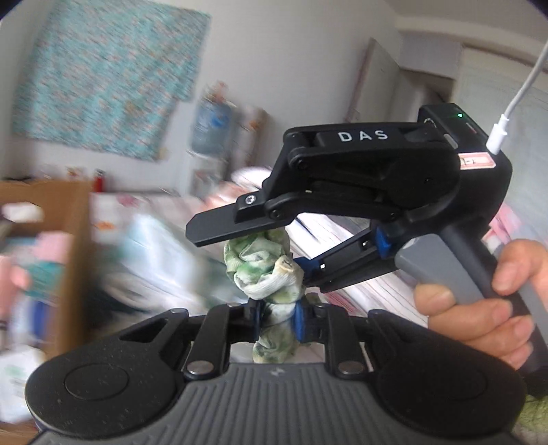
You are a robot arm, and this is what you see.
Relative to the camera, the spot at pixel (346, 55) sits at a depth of 2.17 metres.
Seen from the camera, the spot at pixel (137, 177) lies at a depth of 1.81 metres.
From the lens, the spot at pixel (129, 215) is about 0.51 metres away.
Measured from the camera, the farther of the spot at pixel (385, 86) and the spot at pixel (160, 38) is the spot at pixel (385, 86).
